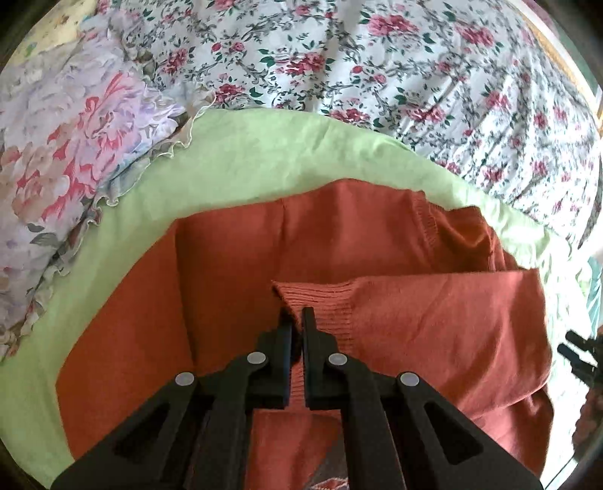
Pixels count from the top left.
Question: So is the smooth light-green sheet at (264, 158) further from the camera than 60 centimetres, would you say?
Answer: no

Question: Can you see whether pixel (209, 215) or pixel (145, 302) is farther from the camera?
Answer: pixel (209, 215)

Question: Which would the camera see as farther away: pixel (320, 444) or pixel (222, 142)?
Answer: pixel (222, 142)

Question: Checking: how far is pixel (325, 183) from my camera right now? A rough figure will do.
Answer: 24 centimetres

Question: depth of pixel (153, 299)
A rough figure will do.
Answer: 15 centimetres

